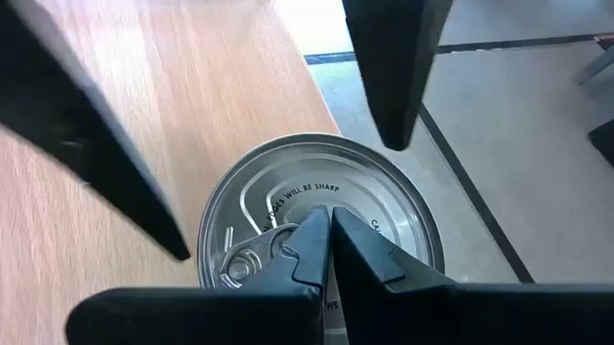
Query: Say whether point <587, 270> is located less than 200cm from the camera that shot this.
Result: yes
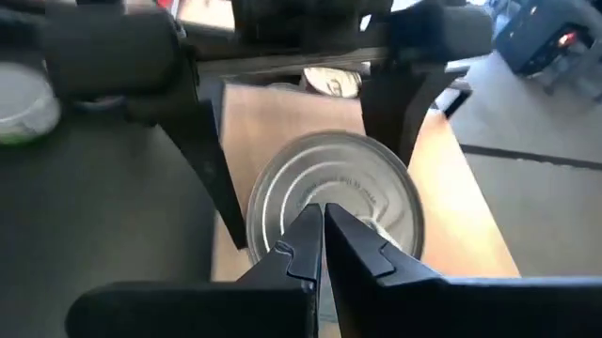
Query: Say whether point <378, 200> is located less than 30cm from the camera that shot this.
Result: yes
